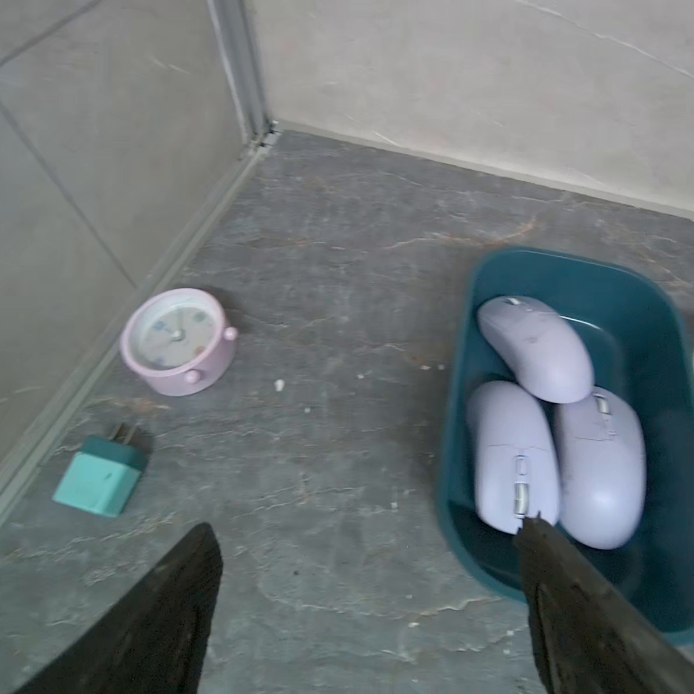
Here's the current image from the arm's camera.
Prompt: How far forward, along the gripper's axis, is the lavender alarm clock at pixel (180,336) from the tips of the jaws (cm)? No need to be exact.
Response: 24 cm ahead.

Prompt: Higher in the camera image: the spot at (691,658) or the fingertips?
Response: The fingertips are higher in the camera image.

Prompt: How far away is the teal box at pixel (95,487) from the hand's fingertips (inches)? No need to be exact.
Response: Something like 11 in.

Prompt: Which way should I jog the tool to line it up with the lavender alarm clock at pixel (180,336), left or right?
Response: It's left for the lavender alarm clock at pixel (180,336).

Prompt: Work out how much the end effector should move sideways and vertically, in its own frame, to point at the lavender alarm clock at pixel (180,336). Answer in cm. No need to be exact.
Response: The sideways and vertical offset from the gripper's axis to the lavender alarm clock at pixel (180,336) is 17 cm left and 7 cm down.

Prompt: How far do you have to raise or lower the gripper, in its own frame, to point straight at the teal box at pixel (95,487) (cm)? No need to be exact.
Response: The up/down move of the end effector in its own frame that lines it up with the teal box at pixel (95,487) is 13 cm down.

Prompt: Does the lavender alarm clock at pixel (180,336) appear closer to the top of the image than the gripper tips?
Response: Yes.

